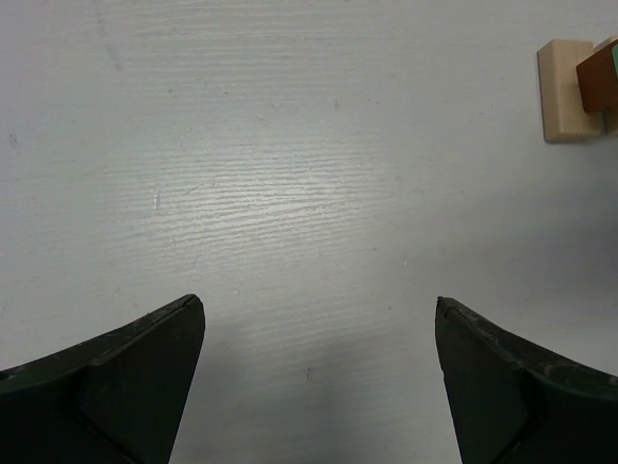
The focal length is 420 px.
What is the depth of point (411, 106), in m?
0.247
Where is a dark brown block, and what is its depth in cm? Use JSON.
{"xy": [599, 83], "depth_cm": 24.0}
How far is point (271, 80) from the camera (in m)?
0.232
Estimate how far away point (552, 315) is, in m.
0.258
